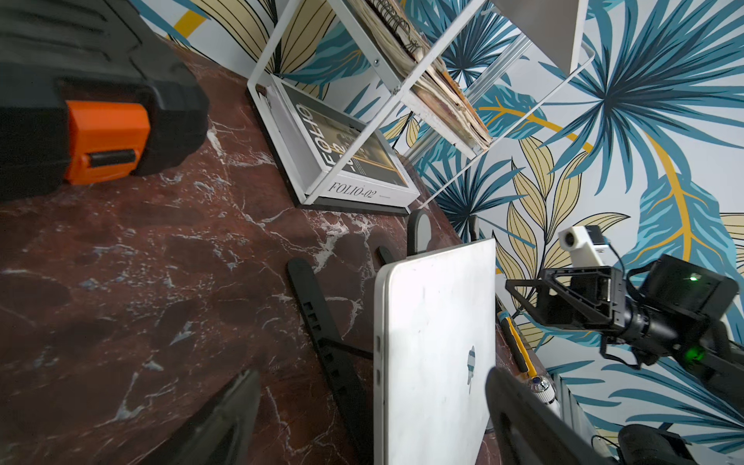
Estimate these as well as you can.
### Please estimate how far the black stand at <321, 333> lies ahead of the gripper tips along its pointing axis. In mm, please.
Close to 109 millimeters.

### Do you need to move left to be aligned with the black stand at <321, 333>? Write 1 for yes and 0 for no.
1

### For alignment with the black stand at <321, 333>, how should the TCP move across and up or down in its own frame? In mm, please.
The gripper should go 45 millimeters left and 96 millimeters down.

